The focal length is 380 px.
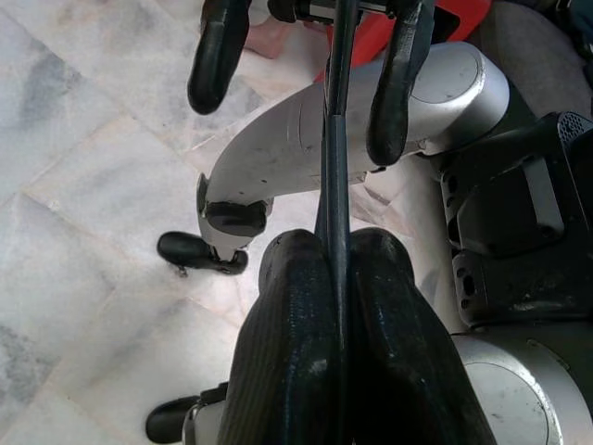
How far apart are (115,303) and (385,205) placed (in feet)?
2.406

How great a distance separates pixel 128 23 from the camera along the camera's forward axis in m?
0.910

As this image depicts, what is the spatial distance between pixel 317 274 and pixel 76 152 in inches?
32.80

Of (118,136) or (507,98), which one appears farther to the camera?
(118,136)

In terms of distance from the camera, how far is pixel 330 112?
0.329 feet

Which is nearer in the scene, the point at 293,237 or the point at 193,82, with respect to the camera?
the point at 293,237

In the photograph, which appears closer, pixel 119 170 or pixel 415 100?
pixel 415 100

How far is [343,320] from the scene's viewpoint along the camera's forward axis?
66mm

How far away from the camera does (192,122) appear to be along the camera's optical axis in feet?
2.915

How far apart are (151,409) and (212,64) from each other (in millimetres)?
678

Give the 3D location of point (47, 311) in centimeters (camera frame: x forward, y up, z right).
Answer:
(64.2, -15.4, -43.7)

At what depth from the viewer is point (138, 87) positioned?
0.861 meters

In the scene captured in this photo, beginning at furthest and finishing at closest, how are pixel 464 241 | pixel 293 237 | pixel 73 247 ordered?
pixel 73 247 → pixel 464 241 → pixel 293 237

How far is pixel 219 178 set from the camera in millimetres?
430

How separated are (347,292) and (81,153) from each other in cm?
83.5

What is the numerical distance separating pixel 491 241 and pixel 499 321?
0.163 ft

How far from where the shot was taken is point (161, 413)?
0.653 metres

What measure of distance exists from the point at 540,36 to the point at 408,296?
3.828 ft

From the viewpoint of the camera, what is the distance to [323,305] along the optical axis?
6.4cm

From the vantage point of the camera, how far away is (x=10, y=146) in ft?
2.312

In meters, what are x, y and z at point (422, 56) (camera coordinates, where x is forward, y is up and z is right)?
(0.146, 0.065, 0.047)

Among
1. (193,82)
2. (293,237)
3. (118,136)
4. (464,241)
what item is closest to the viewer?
(293,237)

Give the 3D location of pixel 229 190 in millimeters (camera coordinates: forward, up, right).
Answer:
(426, 36, -81)
